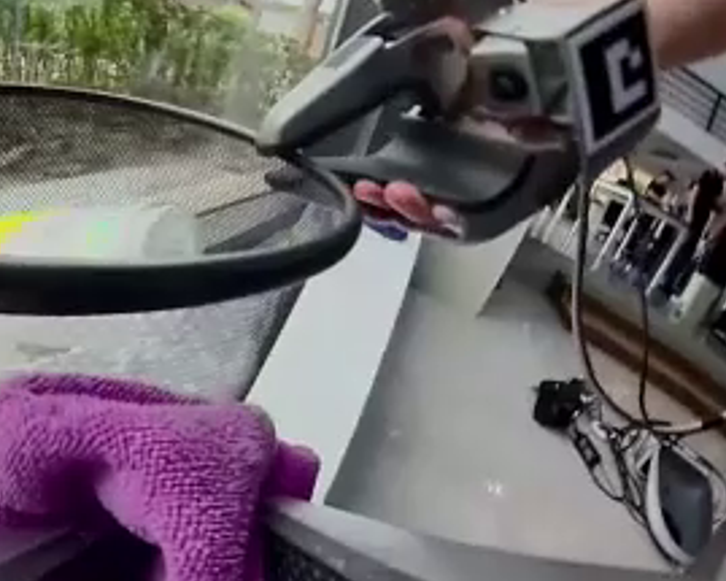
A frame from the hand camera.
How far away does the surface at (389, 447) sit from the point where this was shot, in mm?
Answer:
1027 mm
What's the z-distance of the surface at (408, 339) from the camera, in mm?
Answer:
1490 mm
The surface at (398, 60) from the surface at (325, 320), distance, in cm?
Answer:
44.4 cm
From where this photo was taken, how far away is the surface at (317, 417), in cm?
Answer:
43.1 cm
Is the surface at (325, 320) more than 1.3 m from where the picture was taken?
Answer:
no
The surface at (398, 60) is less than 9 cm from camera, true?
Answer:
no
